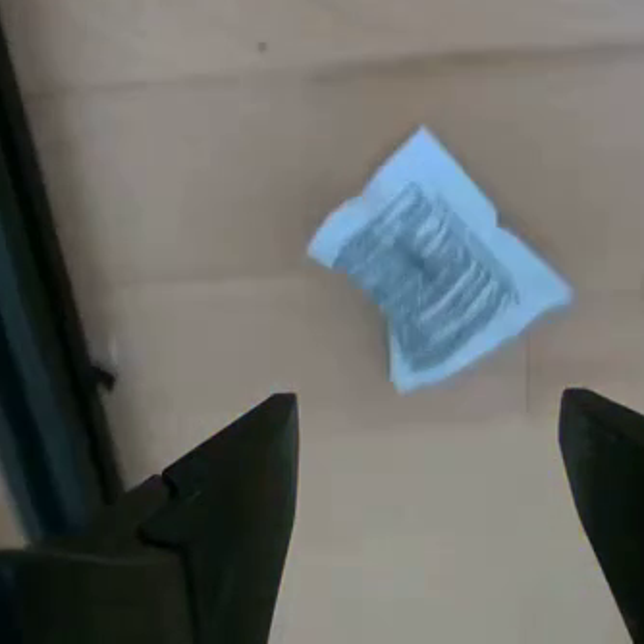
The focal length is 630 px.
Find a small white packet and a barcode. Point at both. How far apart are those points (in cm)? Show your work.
Small white packet: pixel (459, 284), depth ≈ 14.8 cm
Barcode: pixel (415, 259), depth ≈ 14.5 cm
Difference across the image ≈ 1.2 cm
Depth difference = 14.8 - 14.5 = 0.3 cm
Distance = √(difference across the image² + depth difference²) = √(1.2² + 0.3²) = 1.2 cm
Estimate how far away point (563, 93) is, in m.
0.14
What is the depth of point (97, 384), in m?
0.16
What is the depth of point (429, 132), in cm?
14.2
